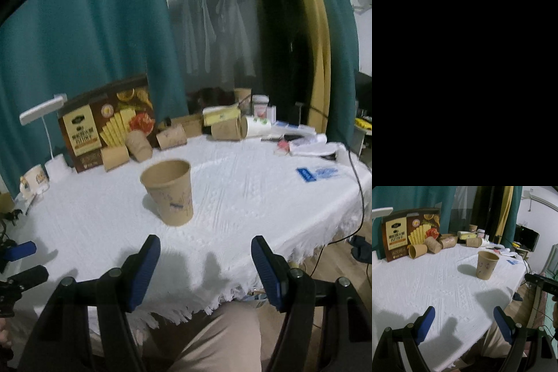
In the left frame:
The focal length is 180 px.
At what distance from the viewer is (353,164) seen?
28.1 centimetres

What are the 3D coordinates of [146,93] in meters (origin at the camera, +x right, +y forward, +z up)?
(-0.130, 0.488, 0.290)

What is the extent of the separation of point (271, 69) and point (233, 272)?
1251 mm

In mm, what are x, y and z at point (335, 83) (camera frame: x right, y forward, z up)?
(781, 559, 575)

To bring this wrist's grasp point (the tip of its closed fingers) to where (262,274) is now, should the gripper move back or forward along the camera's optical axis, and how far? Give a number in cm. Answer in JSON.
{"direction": "back", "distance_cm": 4.3}

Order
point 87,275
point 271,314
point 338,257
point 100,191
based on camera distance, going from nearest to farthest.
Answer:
point 87,275 < point 100,191 < point 271,314 < point 338,257

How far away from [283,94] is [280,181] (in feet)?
3.078

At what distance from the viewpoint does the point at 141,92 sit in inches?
18.99

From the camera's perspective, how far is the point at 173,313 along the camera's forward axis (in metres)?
0.220

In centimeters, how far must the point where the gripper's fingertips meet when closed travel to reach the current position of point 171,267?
11.0

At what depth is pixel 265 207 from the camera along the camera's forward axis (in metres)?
0.262

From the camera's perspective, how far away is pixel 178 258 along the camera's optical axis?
0.721ft

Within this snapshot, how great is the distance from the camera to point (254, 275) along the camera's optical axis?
214 millimetres

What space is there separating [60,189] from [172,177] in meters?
0.452

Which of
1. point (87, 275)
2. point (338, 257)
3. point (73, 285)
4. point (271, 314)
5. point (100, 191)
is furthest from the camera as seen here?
point (338, 257)

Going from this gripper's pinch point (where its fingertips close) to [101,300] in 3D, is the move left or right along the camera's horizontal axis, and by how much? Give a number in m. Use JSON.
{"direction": "left", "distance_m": 0.052}

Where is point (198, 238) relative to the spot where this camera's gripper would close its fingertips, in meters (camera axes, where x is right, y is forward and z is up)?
(0.002, 0.114, -0.034)

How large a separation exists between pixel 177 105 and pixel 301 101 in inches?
31.27

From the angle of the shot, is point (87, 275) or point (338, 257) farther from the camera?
point (338, 257)

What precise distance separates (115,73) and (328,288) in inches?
30.02

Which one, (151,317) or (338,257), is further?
(338,257)

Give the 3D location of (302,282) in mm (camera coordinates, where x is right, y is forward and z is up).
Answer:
(52, 58, -45)

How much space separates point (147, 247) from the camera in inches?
4.02

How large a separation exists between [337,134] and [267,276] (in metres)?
1.055

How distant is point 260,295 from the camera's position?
49.1 cm

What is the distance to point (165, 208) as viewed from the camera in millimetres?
246
